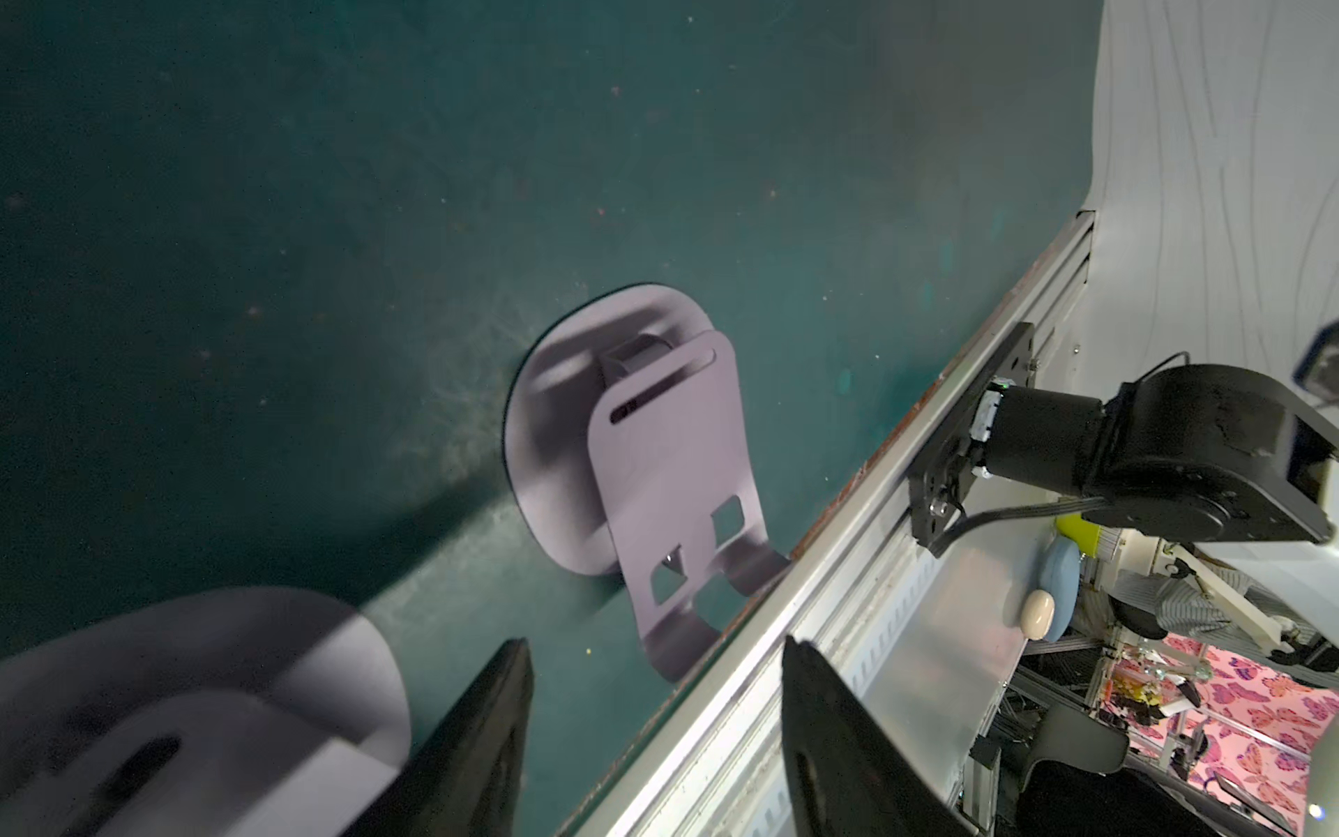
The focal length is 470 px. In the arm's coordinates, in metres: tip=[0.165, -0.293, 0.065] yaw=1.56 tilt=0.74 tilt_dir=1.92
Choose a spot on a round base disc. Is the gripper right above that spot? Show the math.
Round base disc: pixel (560, 385)
Going straight down, the gripper lands at: (541, 557)
Gap right in the picture ≈ 0.008 m
Gap up in the picture ≈ 0.046 m
Picture right, in the arm's axes = (cos(yaw), sin(yaw)) = (cos(1.56), sin(1.56)) = (0.011, 1.000)
Picture up, in the arm's axes = (-sin(yaw), cos(yaw)) = (-1.000, 0.011)
Move = gap right × picture right + gap up × picture up = 0.008 × (0.011, 1.000) + 0.046 × (-1.000, 0.011) = (-0.046, 0.009) m
Goal = tip + move = (0.165, -0.293) + (-0.046, 0.009) = (0.119, -0.284) m
Length of the move = √((-0.046)² + 0.009²) = 0.047 m
Lined up (within 0.02 m)? 0.047 ≥ 0.02, so no
